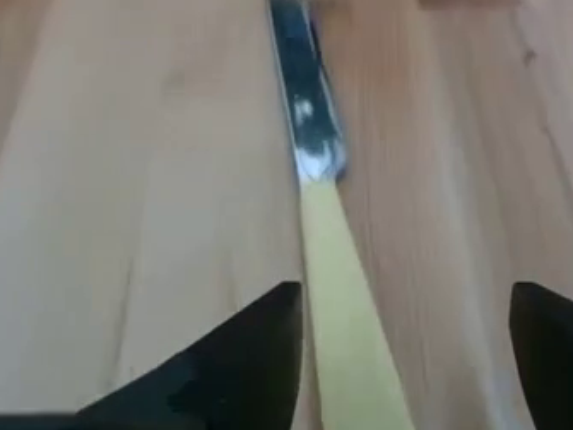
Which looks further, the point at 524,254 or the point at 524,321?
the point at 524,254

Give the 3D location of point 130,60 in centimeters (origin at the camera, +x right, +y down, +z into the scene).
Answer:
(-5.0, -5.0, 18.7)

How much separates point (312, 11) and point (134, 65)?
64 mm

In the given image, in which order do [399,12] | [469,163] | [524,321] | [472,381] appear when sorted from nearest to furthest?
1. [524,321]
2. [472,381]
3. [469,163]
4. [399,12]

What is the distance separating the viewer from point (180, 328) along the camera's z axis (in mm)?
135

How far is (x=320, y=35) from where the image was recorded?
188 millimetres

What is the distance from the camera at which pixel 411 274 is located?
138 mm

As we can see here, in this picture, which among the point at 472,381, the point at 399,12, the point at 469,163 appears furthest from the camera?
the point at 399,12

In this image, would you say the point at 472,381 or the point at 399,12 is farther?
the point at 399,12

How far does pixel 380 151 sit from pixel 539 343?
0.085 m

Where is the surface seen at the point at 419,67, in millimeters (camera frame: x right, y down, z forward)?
(44, -48, 176)

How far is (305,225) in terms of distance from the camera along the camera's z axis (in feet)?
0.477

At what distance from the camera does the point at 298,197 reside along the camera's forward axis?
153 mm

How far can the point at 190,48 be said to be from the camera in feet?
0.618

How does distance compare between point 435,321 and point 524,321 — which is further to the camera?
point 435,321

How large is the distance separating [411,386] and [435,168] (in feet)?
0.207

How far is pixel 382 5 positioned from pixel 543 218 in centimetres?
9.8

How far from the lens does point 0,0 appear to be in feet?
0.685

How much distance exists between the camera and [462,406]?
0.120 meters

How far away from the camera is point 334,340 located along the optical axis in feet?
0.418

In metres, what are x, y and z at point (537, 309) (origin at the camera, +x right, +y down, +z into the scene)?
(0.042, 0.016, 0.086)

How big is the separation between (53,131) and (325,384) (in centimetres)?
11.2
